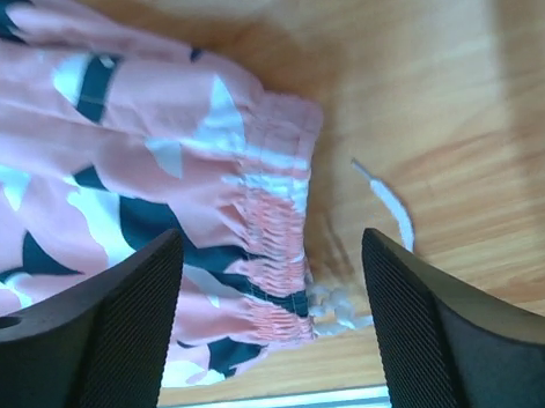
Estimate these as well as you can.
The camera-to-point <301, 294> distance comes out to 21.3 cm.
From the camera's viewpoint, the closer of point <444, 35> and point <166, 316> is point <166, 316>.
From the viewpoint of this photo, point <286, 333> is 22.9 cm away.
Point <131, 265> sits 11.0 cm from the camera.
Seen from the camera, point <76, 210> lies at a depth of 21.2 cm.
